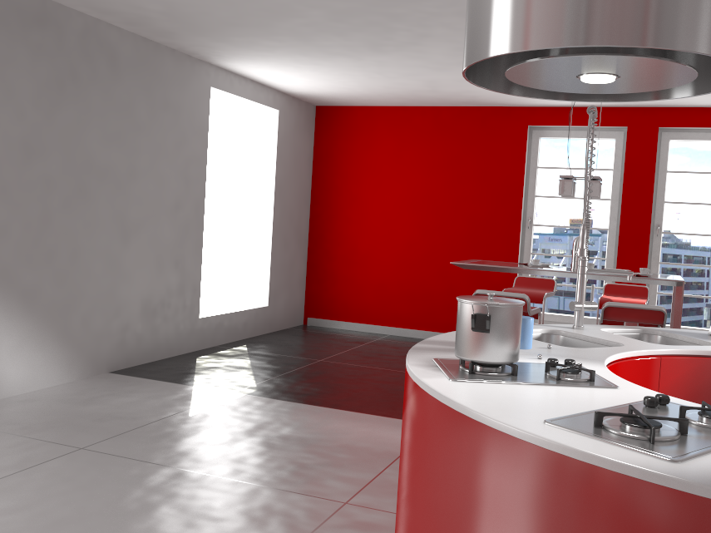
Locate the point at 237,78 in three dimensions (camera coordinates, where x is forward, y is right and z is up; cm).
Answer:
(706, -113, 180)

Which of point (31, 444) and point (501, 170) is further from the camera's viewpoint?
point (501, 170)

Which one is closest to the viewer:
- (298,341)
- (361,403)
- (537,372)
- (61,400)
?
(537,372)

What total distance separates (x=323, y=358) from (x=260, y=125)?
8.99 feet

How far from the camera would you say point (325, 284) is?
28.6 ft

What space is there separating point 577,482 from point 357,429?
128 inches

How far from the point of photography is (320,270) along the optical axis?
8.74 metres

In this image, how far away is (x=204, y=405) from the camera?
16.1ft

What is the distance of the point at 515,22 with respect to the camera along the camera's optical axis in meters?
1.53

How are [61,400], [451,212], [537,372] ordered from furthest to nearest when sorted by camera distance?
[451,212] > [61,400] > [537,372]

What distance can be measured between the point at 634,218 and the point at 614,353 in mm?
5344

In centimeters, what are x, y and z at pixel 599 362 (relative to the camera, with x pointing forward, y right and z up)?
(232, 77, -30)

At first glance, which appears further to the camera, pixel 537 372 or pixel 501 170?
pixel 501 170

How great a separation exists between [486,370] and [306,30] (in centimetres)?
383

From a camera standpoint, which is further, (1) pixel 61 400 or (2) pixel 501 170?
(2) pixel 501 170

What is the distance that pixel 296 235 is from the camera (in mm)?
8497

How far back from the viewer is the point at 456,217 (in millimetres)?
8101

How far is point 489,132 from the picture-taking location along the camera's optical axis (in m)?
7.93

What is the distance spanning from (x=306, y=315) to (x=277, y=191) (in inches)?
65.0

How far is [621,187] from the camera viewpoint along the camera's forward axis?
7.57 metres

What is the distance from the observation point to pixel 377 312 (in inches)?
334

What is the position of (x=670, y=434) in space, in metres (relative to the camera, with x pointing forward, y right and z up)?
(1.46, 0.63, -0.33)

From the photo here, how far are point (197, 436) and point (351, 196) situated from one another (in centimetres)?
476
